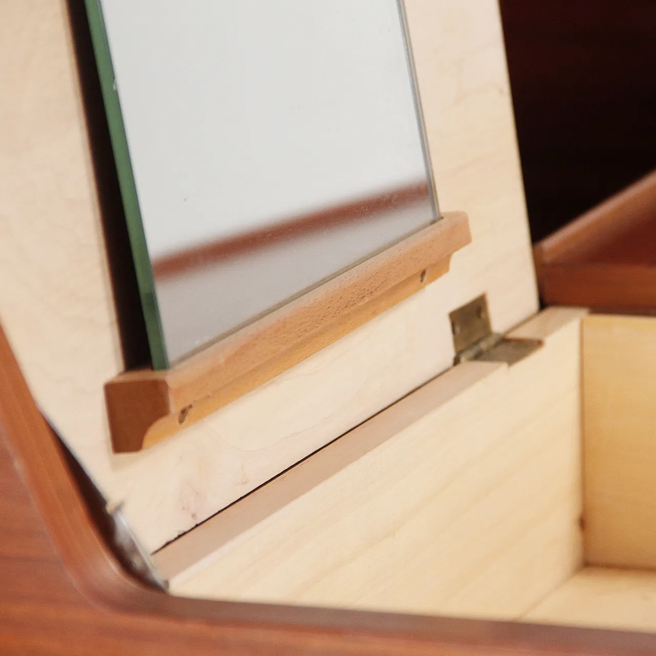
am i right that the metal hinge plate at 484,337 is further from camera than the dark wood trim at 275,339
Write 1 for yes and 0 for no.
1
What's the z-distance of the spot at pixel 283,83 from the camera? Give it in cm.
51.7 cm
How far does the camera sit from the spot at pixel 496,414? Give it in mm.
619 mm
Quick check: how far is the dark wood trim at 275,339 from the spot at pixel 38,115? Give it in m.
0.108 m
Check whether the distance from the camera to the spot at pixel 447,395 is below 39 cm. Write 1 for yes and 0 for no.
0
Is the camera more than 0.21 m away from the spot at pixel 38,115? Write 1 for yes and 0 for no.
1
